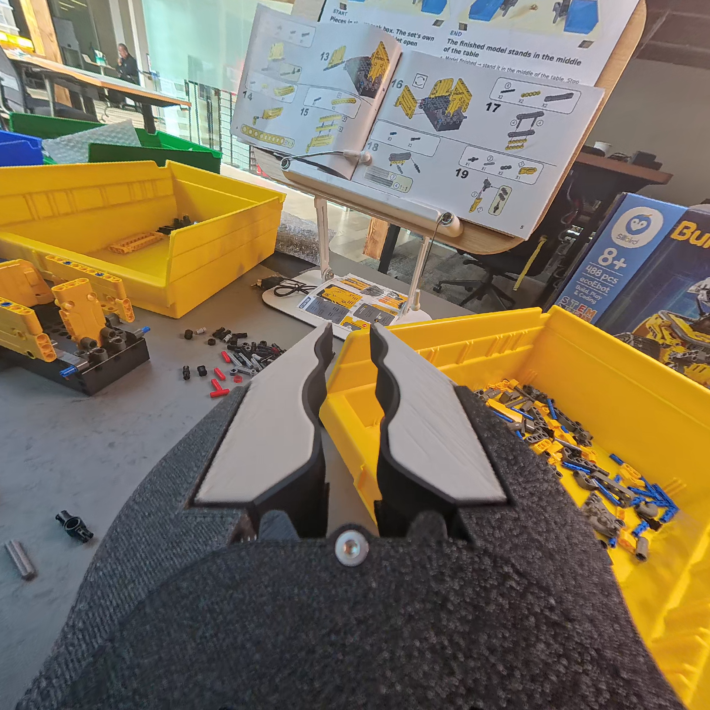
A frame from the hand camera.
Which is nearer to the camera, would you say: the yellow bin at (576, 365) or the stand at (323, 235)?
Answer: The yellow bin is nearer the lens.
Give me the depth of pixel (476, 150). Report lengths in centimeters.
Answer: Somewhere near 27.6 centimeters.
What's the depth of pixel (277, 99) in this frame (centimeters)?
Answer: Pixel (277, 99) sits about 33.8 centimeters away.
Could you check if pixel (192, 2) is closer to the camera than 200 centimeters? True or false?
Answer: false
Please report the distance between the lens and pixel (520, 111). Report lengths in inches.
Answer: Roughly 10.4 inches.
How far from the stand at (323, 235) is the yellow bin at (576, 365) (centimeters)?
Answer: Roughly 34.9 centimeters.
